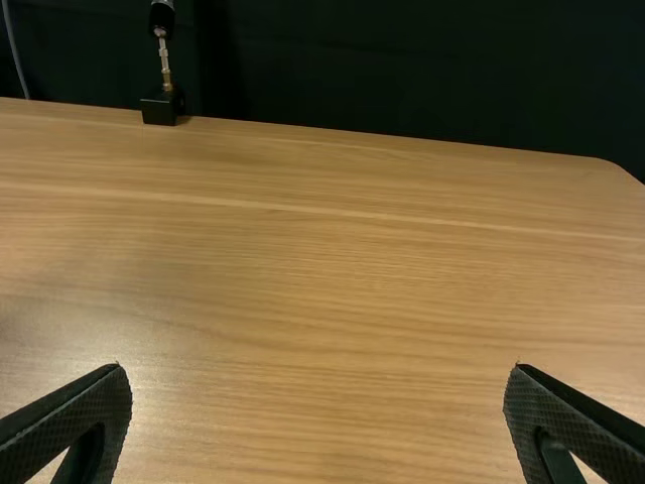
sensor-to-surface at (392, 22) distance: 618 mm.
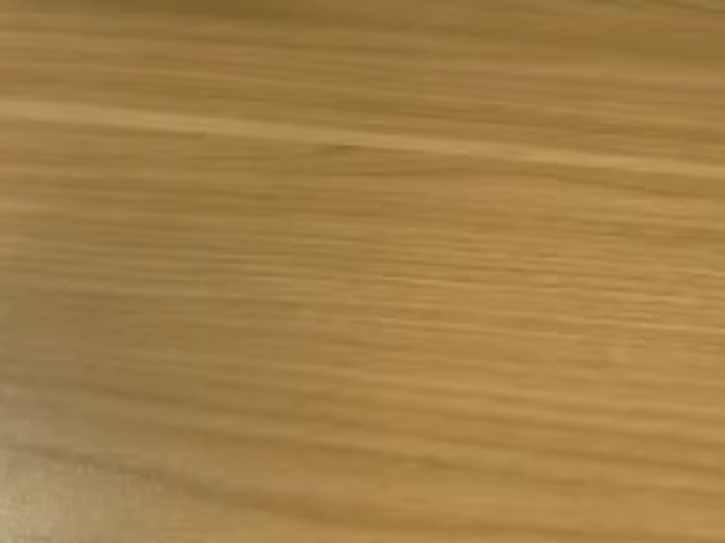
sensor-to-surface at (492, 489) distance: 285 mm.
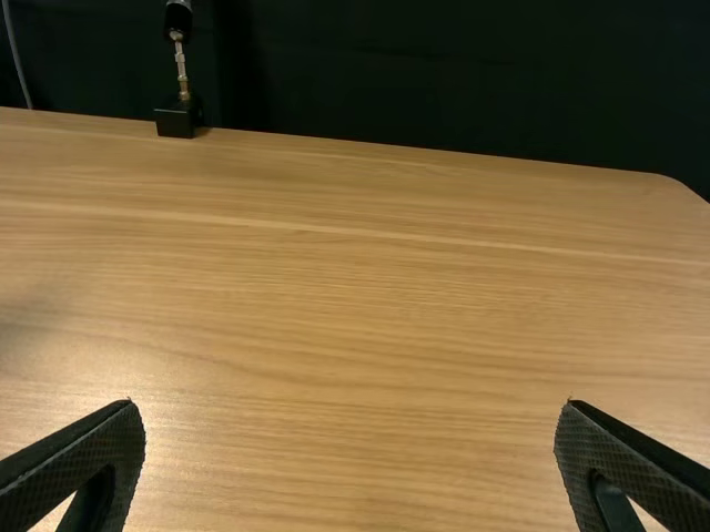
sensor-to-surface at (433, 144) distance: 720 mm.
